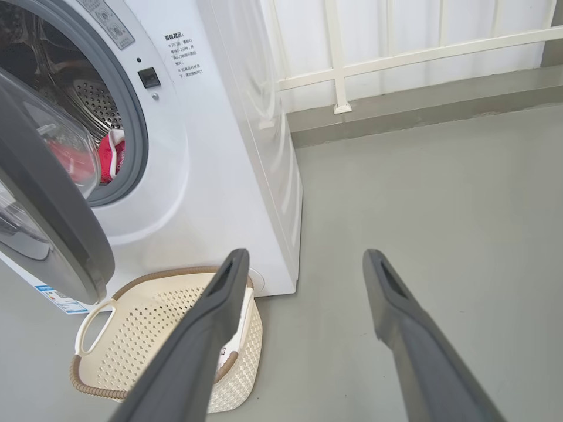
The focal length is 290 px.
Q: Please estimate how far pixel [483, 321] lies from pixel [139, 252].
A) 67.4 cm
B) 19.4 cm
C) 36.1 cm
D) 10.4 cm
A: A)
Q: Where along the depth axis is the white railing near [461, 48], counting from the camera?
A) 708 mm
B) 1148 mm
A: B)
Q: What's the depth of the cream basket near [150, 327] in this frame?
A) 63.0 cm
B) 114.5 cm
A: A)
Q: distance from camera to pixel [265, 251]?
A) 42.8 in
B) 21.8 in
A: B)
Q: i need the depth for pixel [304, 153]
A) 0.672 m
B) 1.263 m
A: B)
